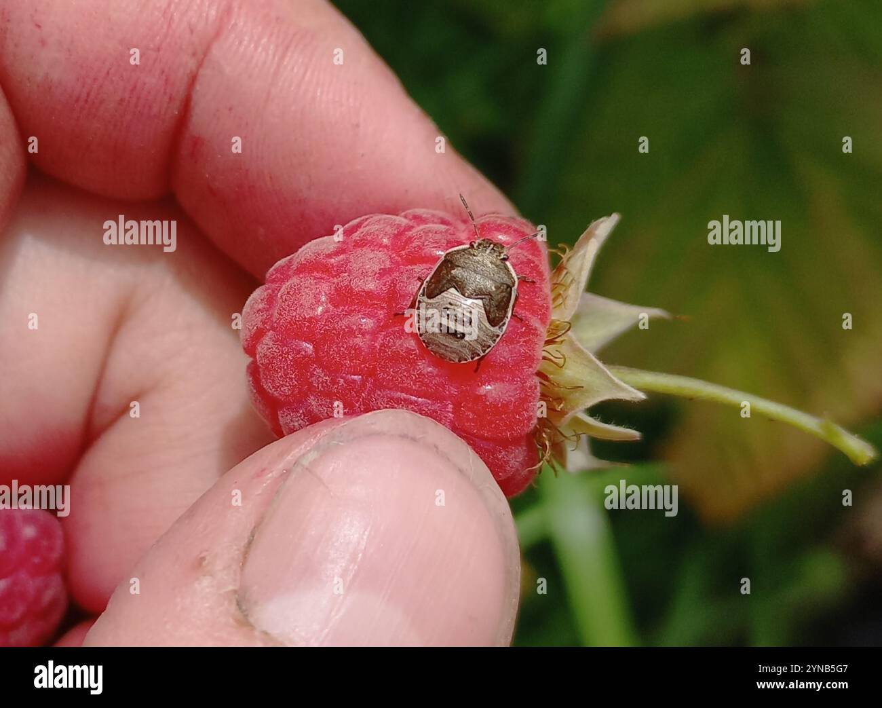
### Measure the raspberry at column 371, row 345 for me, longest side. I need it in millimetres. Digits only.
22

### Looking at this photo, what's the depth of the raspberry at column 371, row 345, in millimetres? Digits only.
90

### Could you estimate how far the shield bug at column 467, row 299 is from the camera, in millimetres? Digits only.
89

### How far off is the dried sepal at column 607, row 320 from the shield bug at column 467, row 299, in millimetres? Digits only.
15

